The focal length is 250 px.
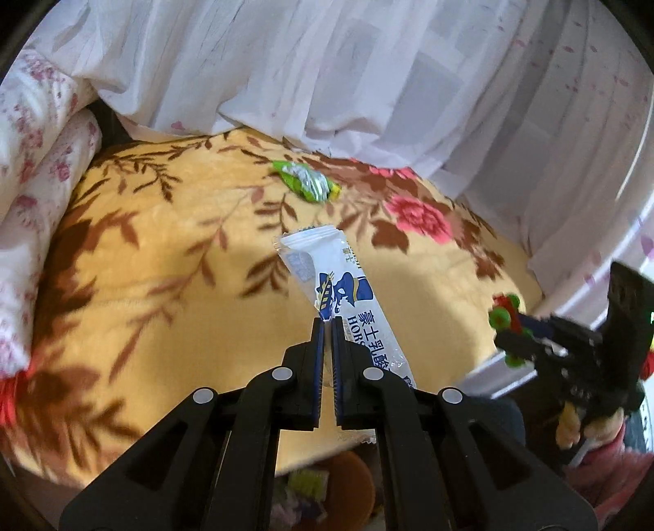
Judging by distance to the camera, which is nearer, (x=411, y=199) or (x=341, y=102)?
(x=341, y=102)

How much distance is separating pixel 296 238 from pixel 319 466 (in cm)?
58.2

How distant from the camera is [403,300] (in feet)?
1.113

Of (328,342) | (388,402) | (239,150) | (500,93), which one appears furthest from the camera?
(500,93)

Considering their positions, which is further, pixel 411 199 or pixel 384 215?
pixel 411 199

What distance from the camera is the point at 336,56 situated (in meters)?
0.426

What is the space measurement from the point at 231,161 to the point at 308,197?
19.6 centimetres

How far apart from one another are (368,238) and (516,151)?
714mm

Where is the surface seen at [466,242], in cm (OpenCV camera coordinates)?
(35.9, -6.1, 58.2)

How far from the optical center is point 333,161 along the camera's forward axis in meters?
0.619

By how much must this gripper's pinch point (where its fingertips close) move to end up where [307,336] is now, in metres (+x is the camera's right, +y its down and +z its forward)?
(-0.021, 0.038, 0.120)

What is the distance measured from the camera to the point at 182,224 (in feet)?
1.006

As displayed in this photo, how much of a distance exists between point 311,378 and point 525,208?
96.9 centimetres

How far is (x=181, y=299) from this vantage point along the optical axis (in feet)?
0.788

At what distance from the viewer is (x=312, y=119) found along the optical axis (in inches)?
21.53

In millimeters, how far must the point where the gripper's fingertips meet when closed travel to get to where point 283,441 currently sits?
126

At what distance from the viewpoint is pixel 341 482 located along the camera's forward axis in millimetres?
410

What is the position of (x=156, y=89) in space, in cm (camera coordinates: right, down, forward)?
(-34.0, -34.7, 31.3)

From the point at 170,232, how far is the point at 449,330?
407mm

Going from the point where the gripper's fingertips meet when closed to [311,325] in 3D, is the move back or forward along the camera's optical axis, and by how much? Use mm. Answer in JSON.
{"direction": "forward", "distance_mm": 132}

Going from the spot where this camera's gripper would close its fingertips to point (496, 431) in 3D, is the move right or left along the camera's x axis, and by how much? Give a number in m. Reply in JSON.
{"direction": "right", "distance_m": 0.047}

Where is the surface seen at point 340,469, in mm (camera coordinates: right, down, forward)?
(25, 441, 410)

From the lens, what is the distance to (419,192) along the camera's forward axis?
67.7 centimetres

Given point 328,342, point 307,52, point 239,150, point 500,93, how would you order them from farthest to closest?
point 500,93, point 239,150, point 307,52, point 328,342

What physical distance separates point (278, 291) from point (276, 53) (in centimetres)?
49.0

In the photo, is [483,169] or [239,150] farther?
[483,169]

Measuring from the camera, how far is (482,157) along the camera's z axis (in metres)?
0.686
